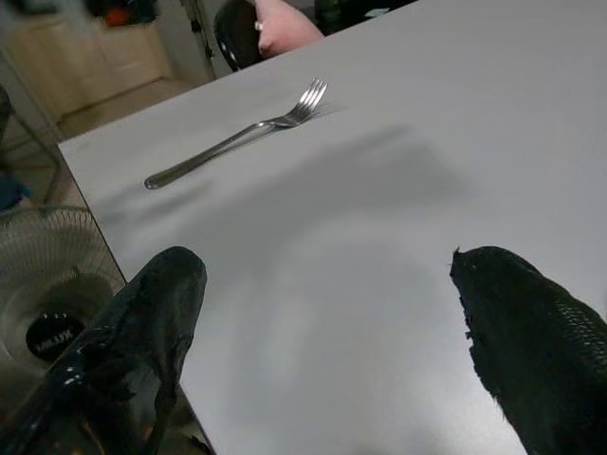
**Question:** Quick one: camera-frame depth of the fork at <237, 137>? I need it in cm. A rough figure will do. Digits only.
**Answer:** 41

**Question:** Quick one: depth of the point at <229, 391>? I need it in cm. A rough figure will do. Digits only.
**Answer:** 21

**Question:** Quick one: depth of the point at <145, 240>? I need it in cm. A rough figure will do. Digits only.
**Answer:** 32

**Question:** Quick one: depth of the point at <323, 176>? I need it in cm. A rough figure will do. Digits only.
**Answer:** 34

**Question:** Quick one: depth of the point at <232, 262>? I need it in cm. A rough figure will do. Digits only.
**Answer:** 29

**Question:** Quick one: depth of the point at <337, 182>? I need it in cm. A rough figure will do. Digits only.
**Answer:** 33

